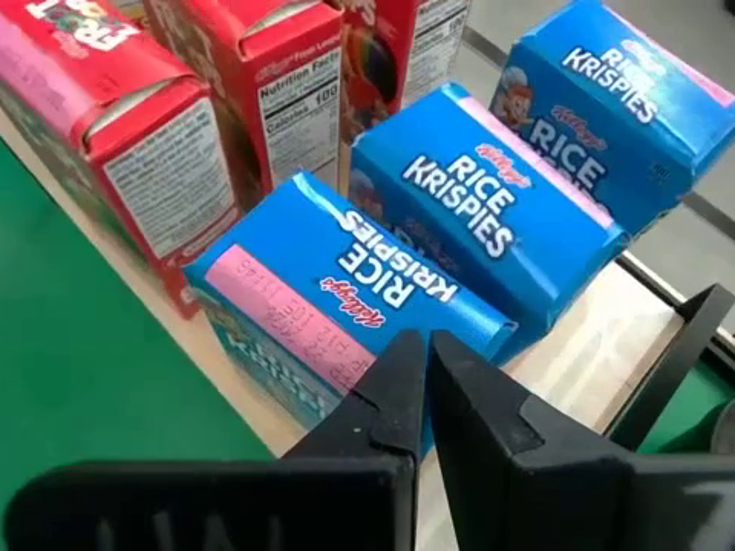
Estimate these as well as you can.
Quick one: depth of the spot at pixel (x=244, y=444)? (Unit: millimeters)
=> 354 mm.
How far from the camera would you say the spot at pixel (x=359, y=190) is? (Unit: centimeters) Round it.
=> 15 cm.
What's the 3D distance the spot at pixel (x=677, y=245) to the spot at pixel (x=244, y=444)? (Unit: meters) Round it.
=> 1.50 m.
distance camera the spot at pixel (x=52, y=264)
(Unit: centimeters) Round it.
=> 40 cm.
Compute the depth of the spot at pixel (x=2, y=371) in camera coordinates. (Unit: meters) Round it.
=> 0.36 m.
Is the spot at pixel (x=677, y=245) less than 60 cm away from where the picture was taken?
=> No.
